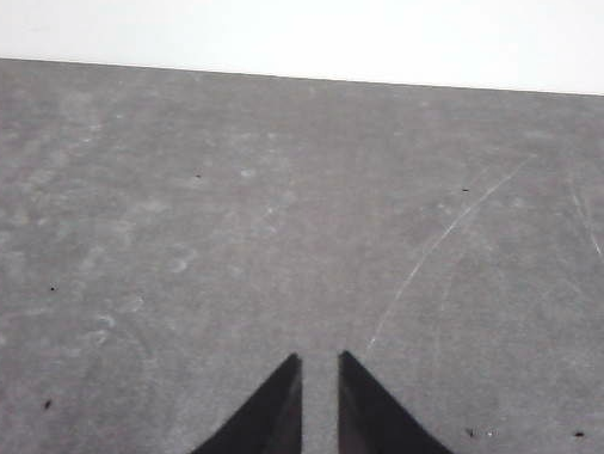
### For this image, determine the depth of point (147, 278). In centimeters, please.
33.5 centimeters

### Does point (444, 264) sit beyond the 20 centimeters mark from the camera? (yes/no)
yes

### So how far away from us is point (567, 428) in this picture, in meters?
0.254 meters

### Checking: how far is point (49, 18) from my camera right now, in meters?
0.674 meters

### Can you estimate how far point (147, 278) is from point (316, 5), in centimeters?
45.5 centimeters

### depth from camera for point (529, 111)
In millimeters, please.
644 millimeters

